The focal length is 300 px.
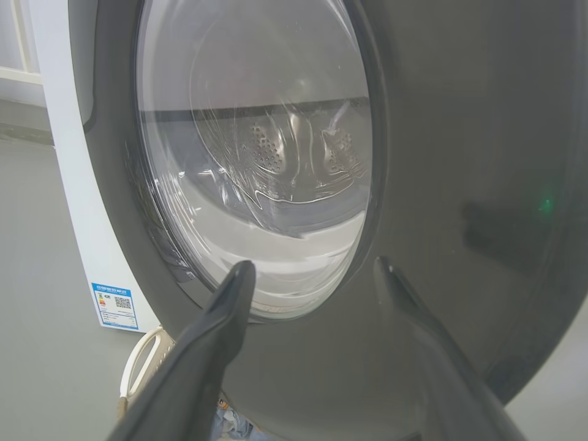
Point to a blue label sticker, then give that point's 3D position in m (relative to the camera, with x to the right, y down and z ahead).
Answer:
(116, 305), at (-0.306, 0.148, 0.549)

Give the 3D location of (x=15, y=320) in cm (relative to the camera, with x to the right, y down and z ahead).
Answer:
(-52.0, 18.6, 59.2)

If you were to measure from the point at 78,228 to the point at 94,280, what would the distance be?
102mm

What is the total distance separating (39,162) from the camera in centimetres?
109.5

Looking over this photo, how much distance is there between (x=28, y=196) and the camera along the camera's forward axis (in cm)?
92.3

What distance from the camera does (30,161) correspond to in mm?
1100

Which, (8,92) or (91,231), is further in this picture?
(8,92)

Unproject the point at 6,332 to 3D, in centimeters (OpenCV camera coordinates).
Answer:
(-51.5, 20.2, 56.6)

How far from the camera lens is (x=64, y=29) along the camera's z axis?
0.33 metres

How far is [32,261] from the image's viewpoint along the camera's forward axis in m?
0.72

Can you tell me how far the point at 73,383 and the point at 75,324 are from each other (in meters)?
0.12

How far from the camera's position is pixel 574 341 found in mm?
735

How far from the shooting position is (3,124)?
109.9 centimetres

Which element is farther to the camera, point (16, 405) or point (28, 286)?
point (28, 286)

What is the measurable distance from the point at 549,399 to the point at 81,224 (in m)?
0.94

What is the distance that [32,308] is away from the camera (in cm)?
61.8

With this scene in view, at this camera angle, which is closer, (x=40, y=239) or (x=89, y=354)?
(x=89, y=354)

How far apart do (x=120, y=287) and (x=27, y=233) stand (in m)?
0.47
